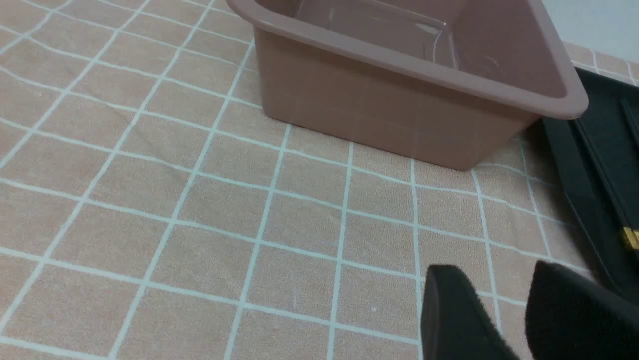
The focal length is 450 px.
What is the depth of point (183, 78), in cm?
32.9
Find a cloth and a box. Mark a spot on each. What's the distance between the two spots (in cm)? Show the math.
Cloth: at (199, 209), depth: about 25.6 cm
Box: at (389, 110), depth: about 29.1 cm
Difference across the image: about 12.9 cm
Depth difference = 29.1 - 25.6 = 3.5 cm
Distance = sqrt(difference across the image^2 + depth difference^2) = sqrt(12.9^2 + 3.5^2) = 13.4 cm
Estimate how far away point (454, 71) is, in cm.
25.5
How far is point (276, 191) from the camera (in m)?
0.280
